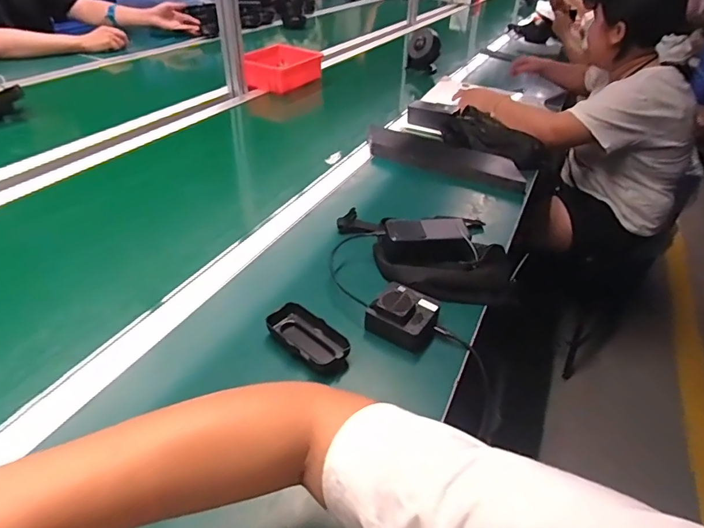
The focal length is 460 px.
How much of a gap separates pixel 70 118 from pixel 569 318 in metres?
1.661

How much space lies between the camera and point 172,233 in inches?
38.65

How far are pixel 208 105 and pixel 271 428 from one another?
3.593 ft

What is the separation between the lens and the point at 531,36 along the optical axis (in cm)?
196.8

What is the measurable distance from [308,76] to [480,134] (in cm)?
54.2

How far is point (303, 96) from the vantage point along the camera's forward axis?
1297mm

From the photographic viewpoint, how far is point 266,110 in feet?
4.278

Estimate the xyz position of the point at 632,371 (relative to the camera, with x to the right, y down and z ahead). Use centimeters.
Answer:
(103.4, 39.5, 160.0)

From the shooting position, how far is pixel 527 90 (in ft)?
5.375

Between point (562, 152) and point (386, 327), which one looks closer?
point (386, 327)

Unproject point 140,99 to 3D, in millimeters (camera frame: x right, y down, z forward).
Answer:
(-685, -534, 1542)

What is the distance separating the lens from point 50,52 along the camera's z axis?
1.432 m

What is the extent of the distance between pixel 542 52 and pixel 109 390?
77.60 inches

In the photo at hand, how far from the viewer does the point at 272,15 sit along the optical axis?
195.4 cm

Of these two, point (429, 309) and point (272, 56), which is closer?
point (429, 309)

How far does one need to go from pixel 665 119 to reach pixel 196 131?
1.100m

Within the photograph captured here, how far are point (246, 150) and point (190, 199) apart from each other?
1.169 feet

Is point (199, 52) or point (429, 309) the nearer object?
point (429, 309)

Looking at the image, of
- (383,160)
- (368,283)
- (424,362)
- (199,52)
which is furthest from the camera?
(199,52)

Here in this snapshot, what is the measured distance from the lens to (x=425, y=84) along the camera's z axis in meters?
1.613

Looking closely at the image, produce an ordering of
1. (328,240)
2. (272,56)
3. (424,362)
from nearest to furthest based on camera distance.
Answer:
(424,362) < (328,240) < (272,56)

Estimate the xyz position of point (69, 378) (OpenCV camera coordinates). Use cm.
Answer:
(-31.5, 12.8, 53.9)

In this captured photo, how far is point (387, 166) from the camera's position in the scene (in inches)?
37.79
